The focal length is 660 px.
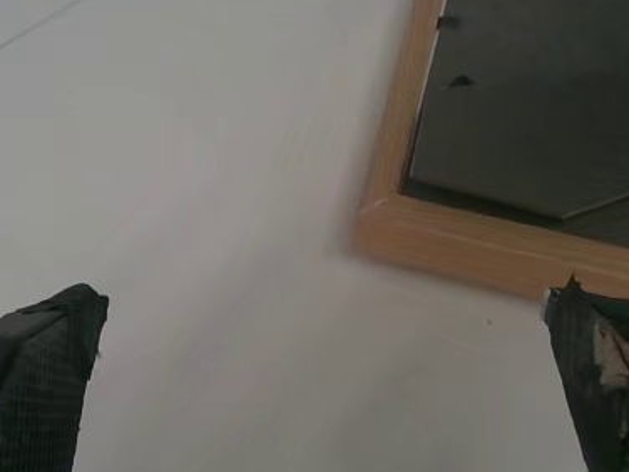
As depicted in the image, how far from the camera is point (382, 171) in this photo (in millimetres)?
184

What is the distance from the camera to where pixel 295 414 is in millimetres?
161

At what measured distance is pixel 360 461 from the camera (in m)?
0.154

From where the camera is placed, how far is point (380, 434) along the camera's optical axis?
0.519 feet

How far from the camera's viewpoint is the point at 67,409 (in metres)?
0.085

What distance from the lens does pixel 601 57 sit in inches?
8.09

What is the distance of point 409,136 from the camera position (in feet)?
0.622

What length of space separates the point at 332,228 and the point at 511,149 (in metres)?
0.054

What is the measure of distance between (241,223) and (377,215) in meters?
0.041

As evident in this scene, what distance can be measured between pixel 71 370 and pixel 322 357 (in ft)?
0.303

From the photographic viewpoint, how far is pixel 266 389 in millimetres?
164

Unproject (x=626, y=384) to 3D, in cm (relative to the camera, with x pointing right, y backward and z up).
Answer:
(3.7, -8.0, -1.8)

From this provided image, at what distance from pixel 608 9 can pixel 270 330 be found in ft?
0.491

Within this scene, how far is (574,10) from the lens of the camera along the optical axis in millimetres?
217

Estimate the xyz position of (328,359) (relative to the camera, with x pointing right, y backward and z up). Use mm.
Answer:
(3, -171, -32)

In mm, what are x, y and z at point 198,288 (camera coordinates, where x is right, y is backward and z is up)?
(-32, -181, -15)

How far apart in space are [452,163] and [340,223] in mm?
36

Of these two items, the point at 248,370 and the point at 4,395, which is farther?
the point at 248,370

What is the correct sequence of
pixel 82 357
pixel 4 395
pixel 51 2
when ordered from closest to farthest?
pixel 4 395 → pixel 82 357 → pixel 51 2

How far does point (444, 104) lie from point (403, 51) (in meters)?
0.025

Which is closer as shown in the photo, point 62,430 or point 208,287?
point 62,430

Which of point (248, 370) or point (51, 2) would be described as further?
point (51, 2)

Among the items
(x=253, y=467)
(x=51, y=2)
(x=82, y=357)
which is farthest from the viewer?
(x=51, y=2)
